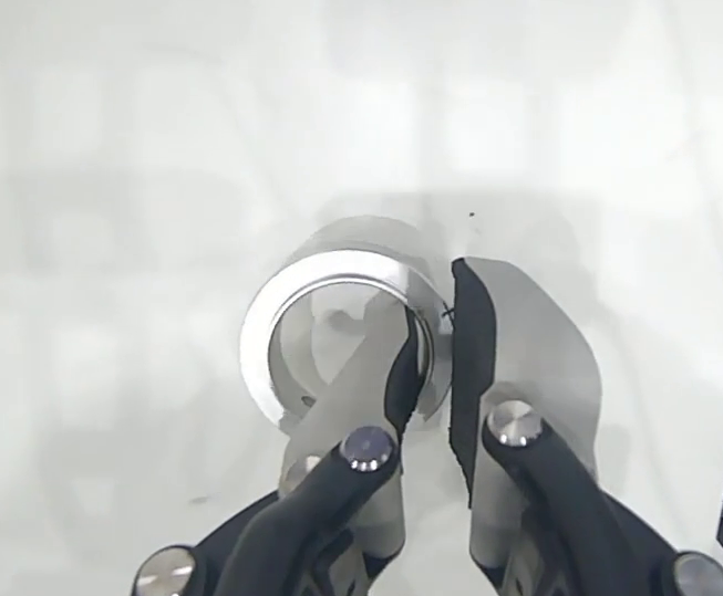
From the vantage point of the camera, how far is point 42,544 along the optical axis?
17.3cm

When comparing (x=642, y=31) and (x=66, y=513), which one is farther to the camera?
(x=66, y=513)

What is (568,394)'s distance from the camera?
0.088m

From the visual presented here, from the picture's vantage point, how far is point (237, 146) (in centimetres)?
13.3

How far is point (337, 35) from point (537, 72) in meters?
0.047

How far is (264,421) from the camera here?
0.490 ft

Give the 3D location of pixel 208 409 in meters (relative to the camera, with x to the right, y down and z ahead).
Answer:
(-0.042, 0.031, 0.151)

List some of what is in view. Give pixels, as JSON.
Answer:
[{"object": "small metal ring", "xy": [259, 327]}]

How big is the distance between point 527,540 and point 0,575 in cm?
18.1

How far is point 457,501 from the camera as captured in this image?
0.471 ft

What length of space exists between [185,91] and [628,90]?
10.4 centimetres

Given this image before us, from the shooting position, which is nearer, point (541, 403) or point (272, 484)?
point (541, 403)

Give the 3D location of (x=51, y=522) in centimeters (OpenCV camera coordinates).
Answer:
(-9.4, 6.8, 17.0)

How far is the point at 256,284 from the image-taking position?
0.460 feet

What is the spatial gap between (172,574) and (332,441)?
2.9 cm

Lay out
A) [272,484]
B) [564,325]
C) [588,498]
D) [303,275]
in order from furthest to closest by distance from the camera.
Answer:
[272,484] > [303,275] > [564,325] > [588,498]

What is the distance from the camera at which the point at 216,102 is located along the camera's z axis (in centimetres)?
13.1

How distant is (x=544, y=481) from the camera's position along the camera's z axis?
0.074 metres
